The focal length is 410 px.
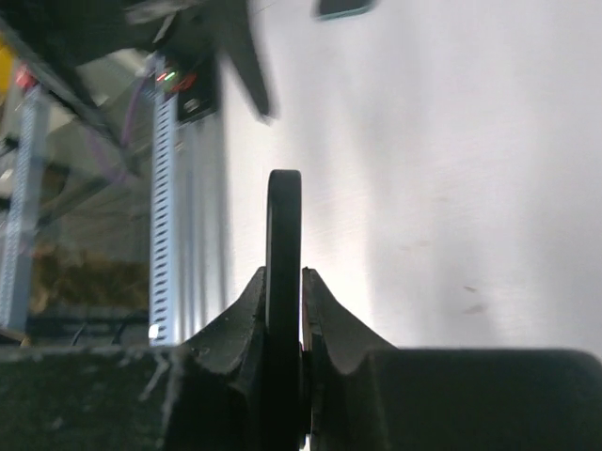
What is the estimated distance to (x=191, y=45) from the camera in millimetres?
518

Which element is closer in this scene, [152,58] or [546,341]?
[546,341]

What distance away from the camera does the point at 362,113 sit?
1.336ft

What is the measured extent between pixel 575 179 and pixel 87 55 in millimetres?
338

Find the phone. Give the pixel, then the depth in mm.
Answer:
(284,236), 101 mm

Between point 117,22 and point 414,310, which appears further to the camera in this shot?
point 414,310

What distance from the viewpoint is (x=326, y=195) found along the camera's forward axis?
0.405 m

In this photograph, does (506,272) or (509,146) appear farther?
(509,146)

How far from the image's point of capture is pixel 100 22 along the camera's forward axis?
209 millimetres

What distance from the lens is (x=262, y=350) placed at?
0.084 m

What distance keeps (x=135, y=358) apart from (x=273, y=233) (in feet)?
0.224

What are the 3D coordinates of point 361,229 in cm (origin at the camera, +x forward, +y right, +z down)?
(37.8, 5.6, 0.4)

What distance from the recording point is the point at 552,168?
12.33 inches

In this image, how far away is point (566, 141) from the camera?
313 millimetres

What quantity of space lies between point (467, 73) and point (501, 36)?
0.041m

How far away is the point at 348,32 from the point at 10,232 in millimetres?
666

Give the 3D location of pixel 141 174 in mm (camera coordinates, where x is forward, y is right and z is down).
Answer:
(603, -239, -77)

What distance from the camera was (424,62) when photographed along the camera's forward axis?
0.388m
